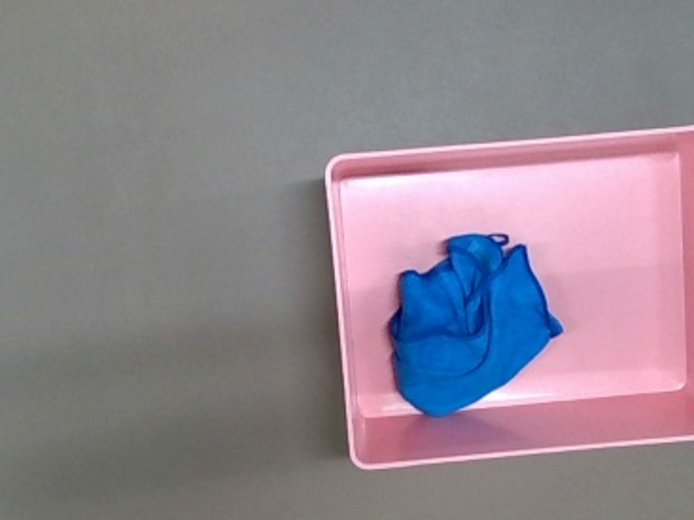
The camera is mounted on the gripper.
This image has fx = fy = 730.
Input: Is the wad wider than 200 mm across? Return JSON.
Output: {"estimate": false}
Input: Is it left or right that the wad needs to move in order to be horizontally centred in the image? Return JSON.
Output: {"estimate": "left"}
